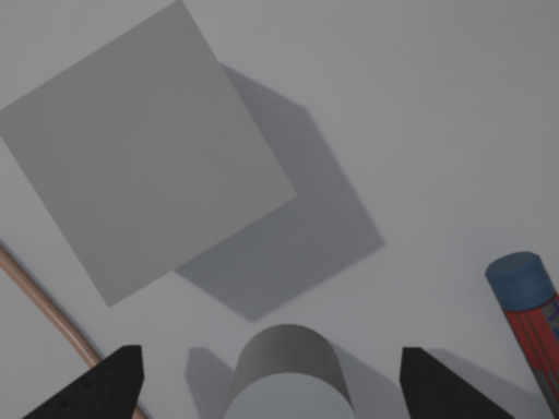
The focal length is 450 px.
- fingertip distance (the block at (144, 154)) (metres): 0.060
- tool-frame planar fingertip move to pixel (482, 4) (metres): right by 0.057, then up by 0.085
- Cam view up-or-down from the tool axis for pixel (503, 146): up
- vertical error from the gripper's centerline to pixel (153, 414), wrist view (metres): down by 0.027
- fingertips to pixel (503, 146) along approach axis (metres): 0.031
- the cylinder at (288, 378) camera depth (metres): 0.096
